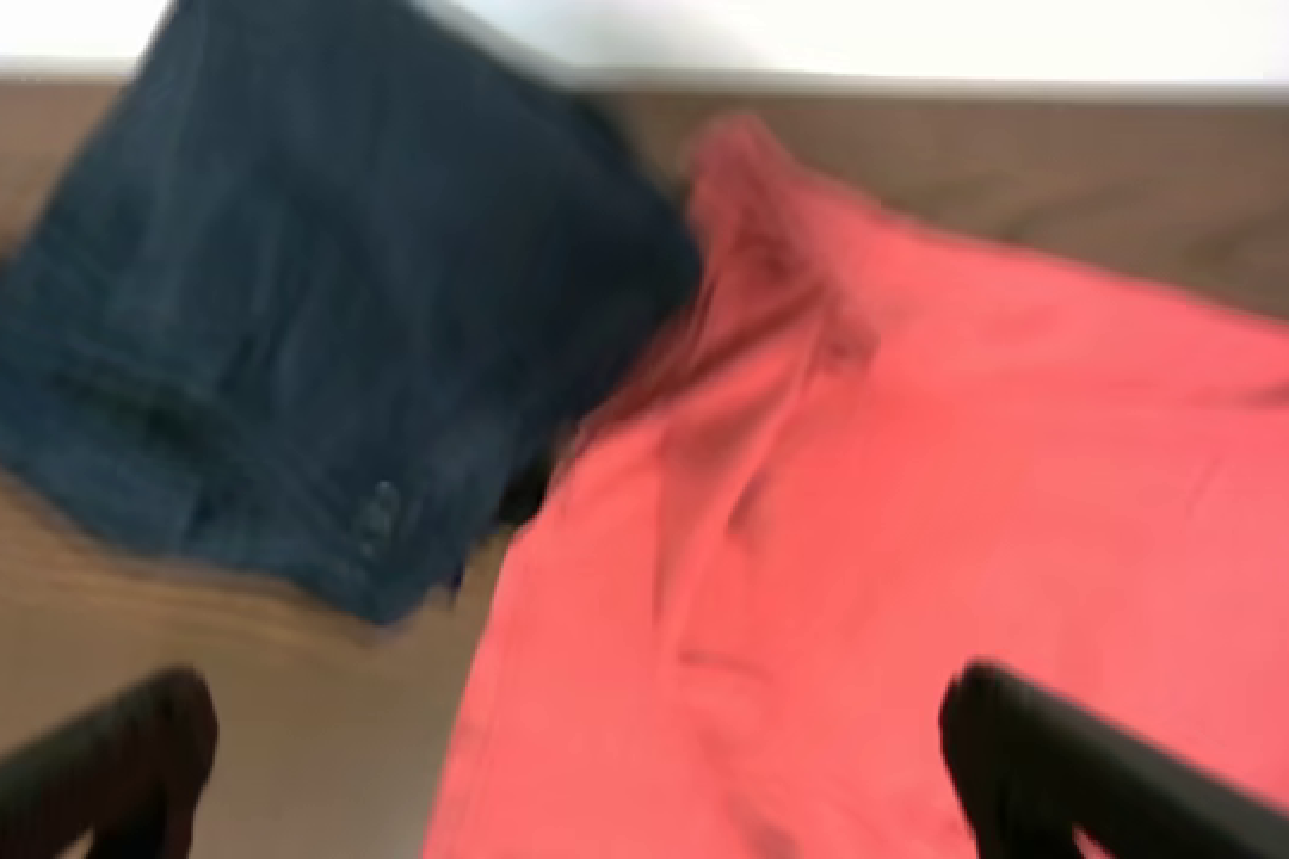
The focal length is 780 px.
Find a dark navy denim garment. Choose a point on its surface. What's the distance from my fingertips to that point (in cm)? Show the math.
Where the fingertips would meet: pixel (573, 705), depth: about 9.5 cm
Dark navy denim garment: pixel (290, 311), depth: about 33.0 cm
Forward = object depth - fingertip depth = 33.0 - 9.5 = 23.5 cm
Right of the fingertips: about -12.3 cm
Down from the fingertips: about -8.5 cm
Straight-line distance = sqrt(forward^2 + right^2 + down^2) = sqrt(23.5^2 + (-12.3)^2 + (-8.5)^2) = 27.9 cm
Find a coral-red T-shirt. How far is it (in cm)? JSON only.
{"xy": [958, 478], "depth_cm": 39.4}
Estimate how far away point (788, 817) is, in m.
0.356
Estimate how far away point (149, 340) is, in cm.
31.8
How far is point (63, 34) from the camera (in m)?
0.490
